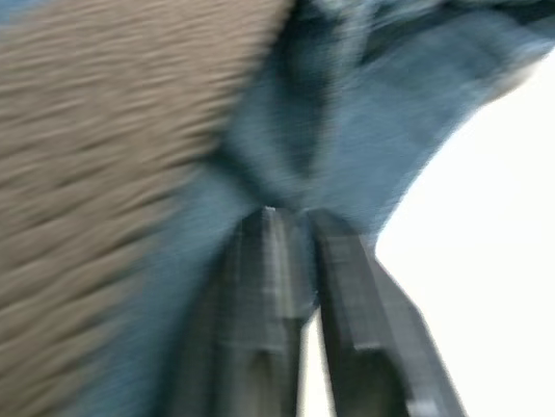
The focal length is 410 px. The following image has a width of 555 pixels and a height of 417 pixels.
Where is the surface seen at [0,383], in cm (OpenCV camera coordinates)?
(-4.3, 2.7, 6.2)

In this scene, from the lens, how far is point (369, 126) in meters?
0.14

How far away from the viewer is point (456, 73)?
184 millimetres

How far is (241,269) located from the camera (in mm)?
69

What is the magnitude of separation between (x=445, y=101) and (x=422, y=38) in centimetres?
3.4

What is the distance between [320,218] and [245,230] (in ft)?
0.05

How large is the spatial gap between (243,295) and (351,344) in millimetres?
18

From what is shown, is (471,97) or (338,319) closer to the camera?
(338,319)

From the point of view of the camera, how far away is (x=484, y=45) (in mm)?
200

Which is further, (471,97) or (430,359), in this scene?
(471,97)

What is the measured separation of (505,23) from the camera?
0.693ft

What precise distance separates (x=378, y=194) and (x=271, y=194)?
0.135ft

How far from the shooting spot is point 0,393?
62 mm

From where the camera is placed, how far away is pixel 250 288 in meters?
0.07

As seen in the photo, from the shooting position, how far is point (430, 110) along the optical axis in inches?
6.49

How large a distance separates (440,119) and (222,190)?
0.359 feet

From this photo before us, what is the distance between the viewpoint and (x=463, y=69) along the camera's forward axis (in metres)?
0.19

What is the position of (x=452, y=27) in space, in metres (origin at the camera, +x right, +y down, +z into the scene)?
(0.084, -0.087, 0.195)

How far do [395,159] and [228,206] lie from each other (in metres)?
0.07

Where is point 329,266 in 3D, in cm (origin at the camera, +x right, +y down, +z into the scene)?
(0.9, 1.0, 7.1)
